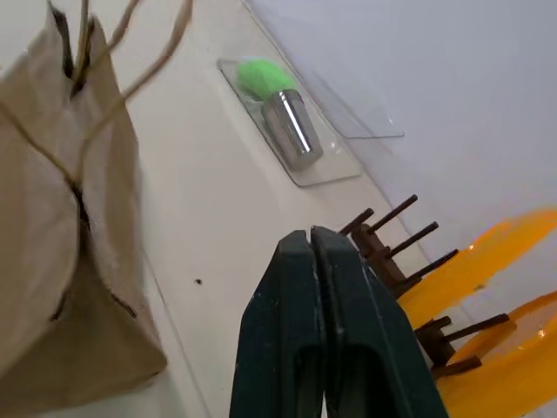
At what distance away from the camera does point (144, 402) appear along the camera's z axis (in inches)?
8.56

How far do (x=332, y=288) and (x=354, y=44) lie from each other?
616mm

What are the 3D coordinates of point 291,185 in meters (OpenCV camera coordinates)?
(0.023, -0.031, 0.454)

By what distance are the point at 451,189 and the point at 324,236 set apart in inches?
19.70

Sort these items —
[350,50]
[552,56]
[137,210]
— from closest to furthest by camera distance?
[137,210] < [552,56] < [350,50]

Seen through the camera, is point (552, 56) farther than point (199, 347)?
Yes

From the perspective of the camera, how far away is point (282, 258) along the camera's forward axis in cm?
7.4

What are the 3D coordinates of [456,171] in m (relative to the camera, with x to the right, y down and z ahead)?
(0.273, -0.055, 0.508)

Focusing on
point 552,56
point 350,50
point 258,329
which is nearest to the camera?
point 258,329

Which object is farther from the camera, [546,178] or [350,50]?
[350,50]

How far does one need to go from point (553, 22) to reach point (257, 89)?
380 millimetres

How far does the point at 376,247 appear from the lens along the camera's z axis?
0.444 metres

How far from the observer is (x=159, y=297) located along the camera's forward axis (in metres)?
0.269

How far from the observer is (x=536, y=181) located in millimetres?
442

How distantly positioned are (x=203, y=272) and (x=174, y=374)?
89 millimetres

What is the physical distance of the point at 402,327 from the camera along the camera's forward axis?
0.207 ft

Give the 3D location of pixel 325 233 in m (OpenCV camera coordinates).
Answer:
(0.013, 0.006, 0.087)

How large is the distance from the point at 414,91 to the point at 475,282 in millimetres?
387

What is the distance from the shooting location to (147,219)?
30.5cm

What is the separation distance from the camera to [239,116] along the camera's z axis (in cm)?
48.1

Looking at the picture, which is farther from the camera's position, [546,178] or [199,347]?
[546,178]

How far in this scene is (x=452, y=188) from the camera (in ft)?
1.679

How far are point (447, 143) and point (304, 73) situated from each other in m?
0.290
